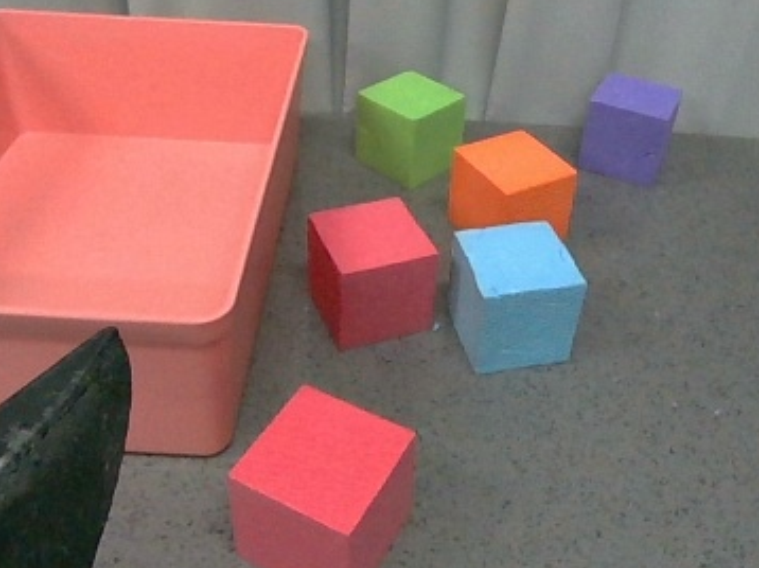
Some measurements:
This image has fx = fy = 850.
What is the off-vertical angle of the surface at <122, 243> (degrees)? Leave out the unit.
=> 89
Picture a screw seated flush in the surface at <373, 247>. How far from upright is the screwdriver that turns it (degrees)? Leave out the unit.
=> 1
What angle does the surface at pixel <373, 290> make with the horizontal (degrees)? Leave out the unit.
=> 88
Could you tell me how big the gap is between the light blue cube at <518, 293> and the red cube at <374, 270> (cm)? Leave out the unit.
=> 1.0
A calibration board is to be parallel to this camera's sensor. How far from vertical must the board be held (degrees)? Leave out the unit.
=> 39
